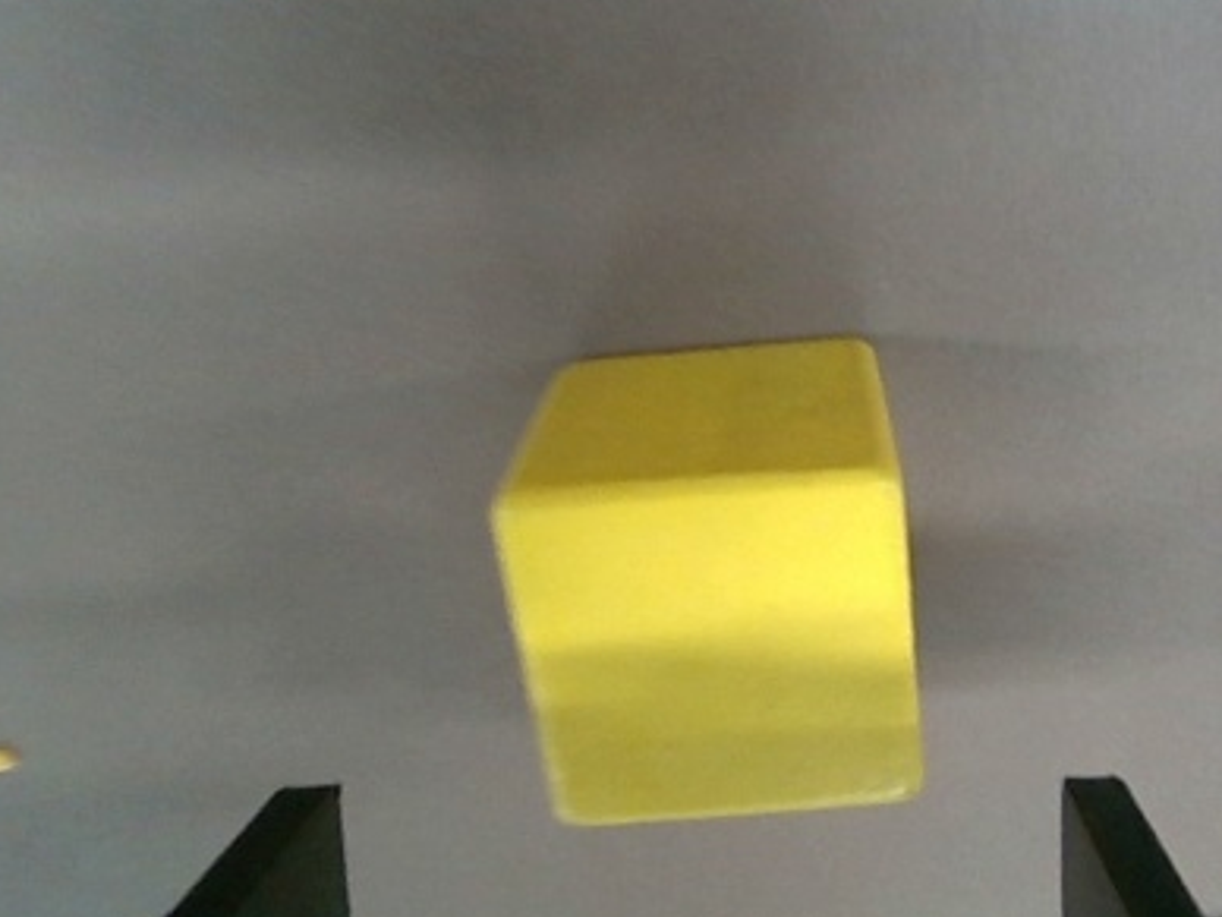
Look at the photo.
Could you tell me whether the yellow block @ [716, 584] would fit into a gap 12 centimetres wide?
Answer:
yes
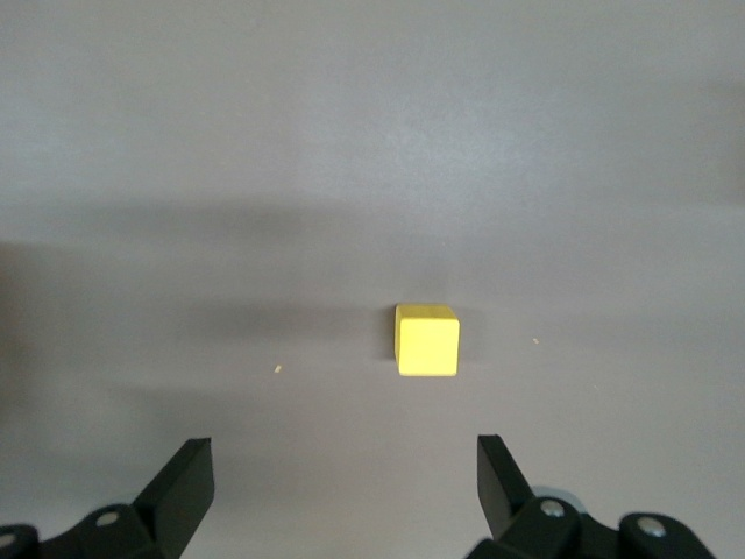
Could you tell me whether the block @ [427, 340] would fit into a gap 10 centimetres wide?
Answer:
yes
